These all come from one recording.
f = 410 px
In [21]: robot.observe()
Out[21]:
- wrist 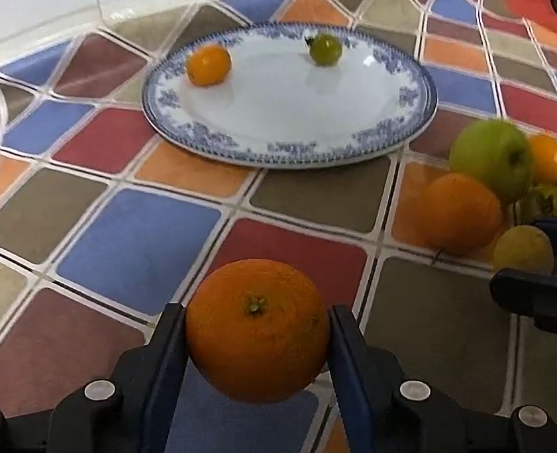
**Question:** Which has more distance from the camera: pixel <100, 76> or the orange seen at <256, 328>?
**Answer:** Looks like pixel <100, 76>.

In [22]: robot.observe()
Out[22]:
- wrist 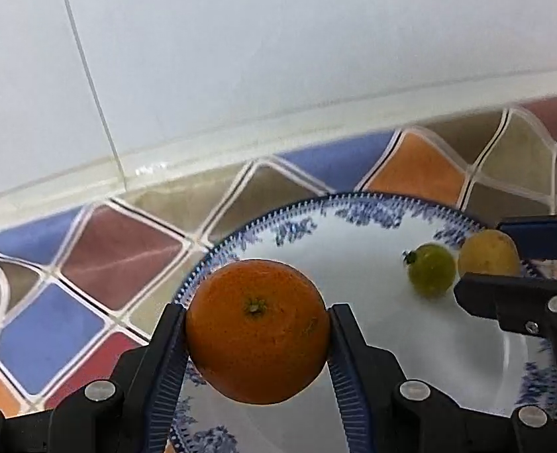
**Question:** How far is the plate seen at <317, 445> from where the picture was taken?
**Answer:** 6.5 inches.

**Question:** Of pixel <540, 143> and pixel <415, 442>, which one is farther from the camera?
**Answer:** Pixel <540, 143>, it's more distant.

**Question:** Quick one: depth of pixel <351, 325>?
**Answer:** 4.0 inches.

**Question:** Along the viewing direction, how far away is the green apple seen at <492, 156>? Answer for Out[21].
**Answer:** I'd estimate 7.3 inches.

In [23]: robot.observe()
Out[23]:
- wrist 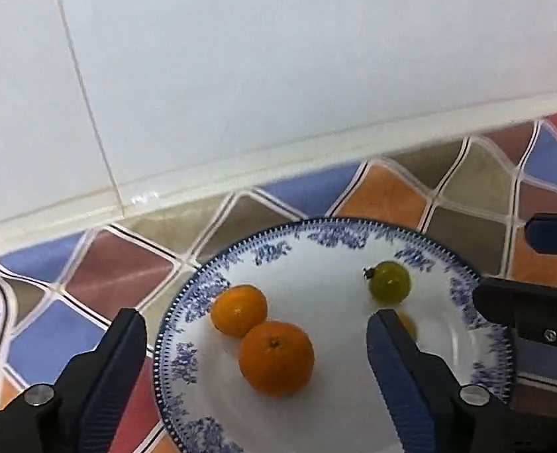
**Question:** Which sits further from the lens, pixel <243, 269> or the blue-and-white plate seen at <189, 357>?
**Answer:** Farther: pixel <243, 269>

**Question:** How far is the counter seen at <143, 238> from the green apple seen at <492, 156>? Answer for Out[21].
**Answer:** Looks like 7.3 inches.

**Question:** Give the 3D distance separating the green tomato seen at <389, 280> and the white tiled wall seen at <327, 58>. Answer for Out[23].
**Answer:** Roughly 6.7 inches.

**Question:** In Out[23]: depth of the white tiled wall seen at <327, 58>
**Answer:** 11.5 inches or so.

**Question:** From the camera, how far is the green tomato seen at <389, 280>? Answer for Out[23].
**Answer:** Depth: 10.0 inches.

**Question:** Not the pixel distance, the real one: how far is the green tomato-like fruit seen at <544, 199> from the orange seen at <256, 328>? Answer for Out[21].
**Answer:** Roughly 7.0 inches.

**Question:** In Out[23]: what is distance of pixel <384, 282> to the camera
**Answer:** The camera is 10.0 inches from pixel <384, 282>.

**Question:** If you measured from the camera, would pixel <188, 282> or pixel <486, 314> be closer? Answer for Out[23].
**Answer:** I'd say pixel <486, 314>.

